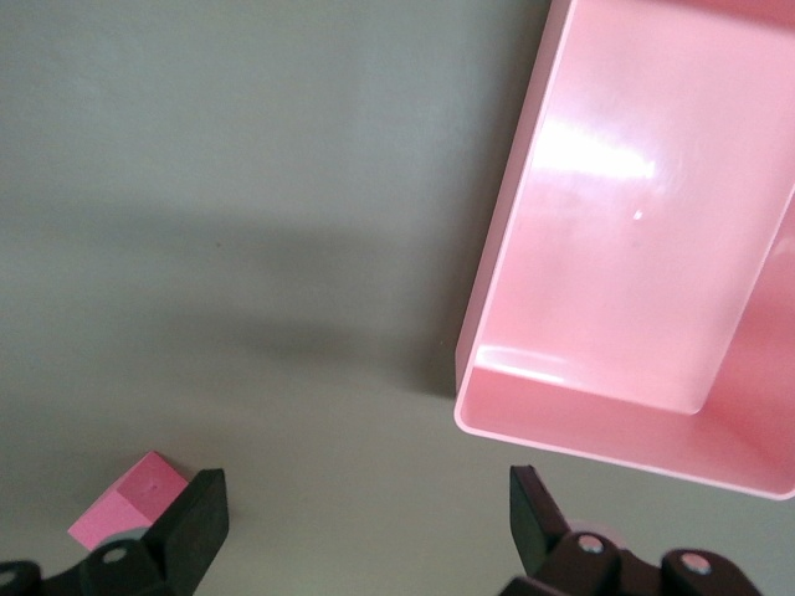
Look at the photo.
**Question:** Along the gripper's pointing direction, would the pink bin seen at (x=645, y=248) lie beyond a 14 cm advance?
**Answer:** Yes

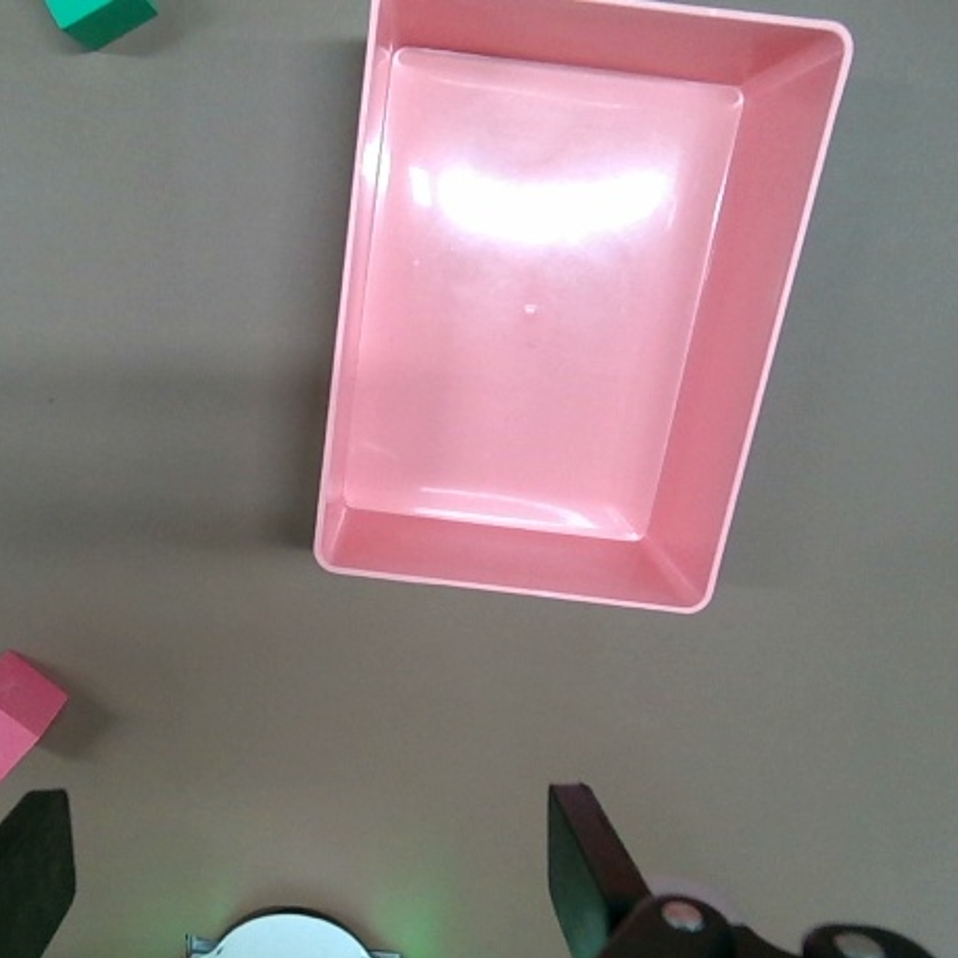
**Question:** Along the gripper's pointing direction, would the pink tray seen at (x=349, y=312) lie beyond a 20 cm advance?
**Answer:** Yes

